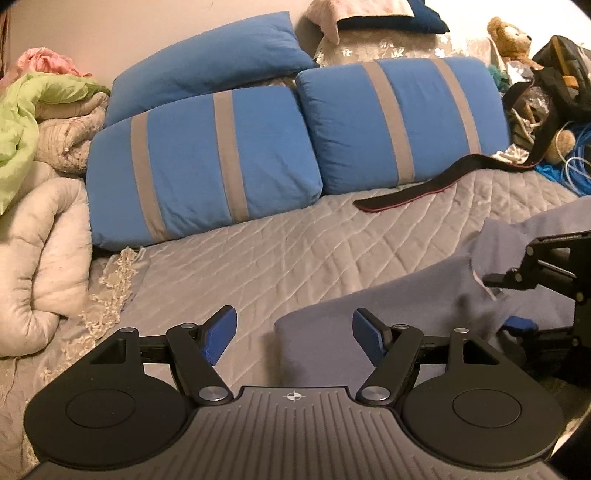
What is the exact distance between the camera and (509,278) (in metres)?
0.188

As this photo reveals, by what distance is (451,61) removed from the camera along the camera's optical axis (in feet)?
1.755

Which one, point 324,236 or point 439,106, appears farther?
point 439,106

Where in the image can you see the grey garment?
[388, 314]

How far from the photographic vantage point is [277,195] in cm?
59.2

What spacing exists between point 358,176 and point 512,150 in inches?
17.99

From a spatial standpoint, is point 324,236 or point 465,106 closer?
point 324,236

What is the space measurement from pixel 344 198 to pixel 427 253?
0.259m

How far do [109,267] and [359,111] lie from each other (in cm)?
66.9

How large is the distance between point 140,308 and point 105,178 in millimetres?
351

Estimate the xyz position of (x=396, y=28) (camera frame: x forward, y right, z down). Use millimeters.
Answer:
(560, 296, -634)

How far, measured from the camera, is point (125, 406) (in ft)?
0.157

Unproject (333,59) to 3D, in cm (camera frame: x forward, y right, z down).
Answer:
(61.9, 11.0, -51.9)

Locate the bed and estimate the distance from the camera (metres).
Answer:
[277, 251], 0.470 metres

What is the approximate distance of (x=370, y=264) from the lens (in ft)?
1.229

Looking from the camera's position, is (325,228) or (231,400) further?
(325,228)

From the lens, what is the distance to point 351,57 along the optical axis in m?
0.619

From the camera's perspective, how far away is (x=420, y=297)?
0.244 metres

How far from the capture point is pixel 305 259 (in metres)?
0.421
